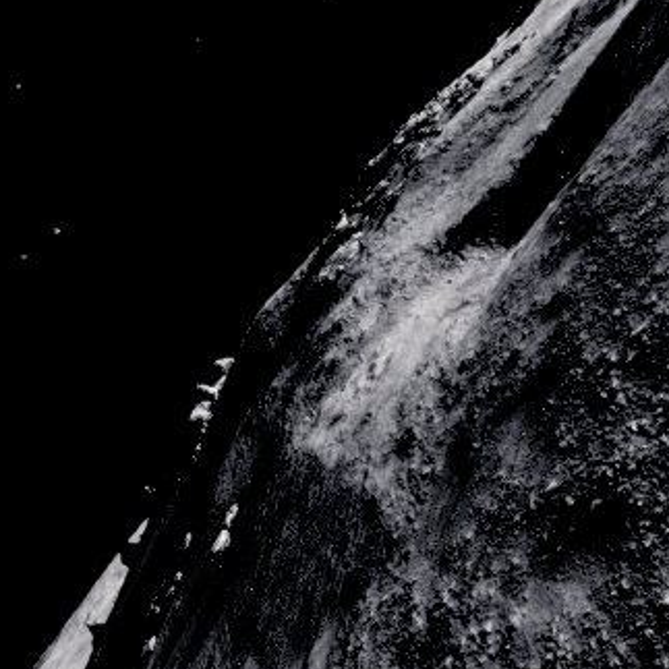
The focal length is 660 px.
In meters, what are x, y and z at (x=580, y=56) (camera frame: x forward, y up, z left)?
(18.34, 8.28, -7.34)

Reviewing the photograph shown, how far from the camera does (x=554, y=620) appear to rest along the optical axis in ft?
12.6

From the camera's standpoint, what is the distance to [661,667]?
9.21ft

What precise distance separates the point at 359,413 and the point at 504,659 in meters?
9.94

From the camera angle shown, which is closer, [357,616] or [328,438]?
[357,616]

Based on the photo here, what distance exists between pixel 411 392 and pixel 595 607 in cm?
758

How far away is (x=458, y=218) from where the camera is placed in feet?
67.7

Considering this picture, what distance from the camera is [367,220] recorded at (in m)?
33.9

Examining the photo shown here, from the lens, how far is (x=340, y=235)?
117 ft

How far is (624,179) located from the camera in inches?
262

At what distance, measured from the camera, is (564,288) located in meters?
6.70

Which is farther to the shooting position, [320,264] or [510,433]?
[320,264]

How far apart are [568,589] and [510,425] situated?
2429mm

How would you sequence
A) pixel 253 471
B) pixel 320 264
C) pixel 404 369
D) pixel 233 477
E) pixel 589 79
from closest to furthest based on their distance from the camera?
pixel 404 369 < pixel 589 79 < pixel 253 471 < pixel 233 477 < pixel 320 264

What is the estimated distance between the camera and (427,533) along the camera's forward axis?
6.93 m

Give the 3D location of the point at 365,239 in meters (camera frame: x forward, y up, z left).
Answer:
(32.18, 4.68, -1.71)

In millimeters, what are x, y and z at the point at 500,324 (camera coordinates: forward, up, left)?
(8519, 147, -2224)

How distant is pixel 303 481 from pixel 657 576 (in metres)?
12.1

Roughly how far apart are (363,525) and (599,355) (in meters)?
5.17

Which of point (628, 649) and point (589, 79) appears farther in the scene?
point (589, 79)

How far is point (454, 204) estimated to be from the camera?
22812 mm

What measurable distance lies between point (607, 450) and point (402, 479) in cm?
483

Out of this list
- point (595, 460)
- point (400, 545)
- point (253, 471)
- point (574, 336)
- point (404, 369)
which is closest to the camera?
point (595, 460)
